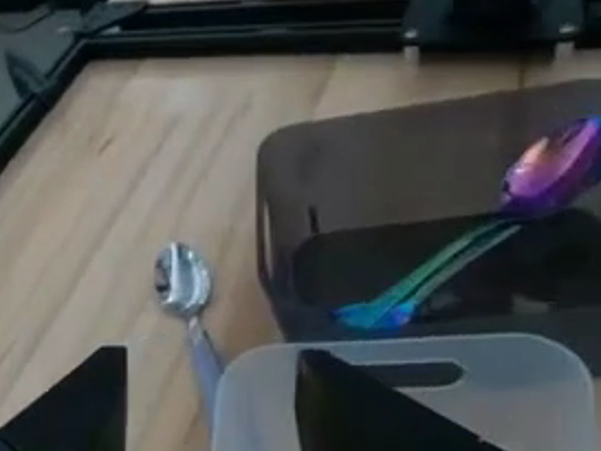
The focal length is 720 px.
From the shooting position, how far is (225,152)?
1.789 feet

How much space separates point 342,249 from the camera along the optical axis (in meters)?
0.446

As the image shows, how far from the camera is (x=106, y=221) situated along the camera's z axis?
0.503m

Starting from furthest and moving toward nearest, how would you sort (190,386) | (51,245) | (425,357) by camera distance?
(51,245) > (190,386) > (425,357)

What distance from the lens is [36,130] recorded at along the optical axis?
607 millimetres

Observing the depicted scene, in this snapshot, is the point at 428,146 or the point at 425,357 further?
the point at 428,146

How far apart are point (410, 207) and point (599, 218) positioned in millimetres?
100

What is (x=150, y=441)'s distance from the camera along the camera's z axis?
362 millimetres

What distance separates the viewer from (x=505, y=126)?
0.426m

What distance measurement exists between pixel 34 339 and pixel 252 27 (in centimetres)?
35.3

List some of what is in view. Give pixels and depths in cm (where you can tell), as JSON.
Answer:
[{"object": "clear container", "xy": [419, 370]}, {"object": "silver spoon", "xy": [181, 282], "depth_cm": 43.0}, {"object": "iridescent spoons", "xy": [533, 181], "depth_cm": 40.1}]

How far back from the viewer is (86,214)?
51.2cm

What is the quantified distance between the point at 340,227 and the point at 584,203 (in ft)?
0.443

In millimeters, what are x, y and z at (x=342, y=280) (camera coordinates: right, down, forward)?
(22, 32, 428)

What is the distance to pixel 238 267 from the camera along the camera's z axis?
1.483ft

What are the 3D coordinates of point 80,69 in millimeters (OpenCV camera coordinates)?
(-214, -152, 674)

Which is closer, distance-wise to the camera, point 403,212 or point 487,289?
point 487,289

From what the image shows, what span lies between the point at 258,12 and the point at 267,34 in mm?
51
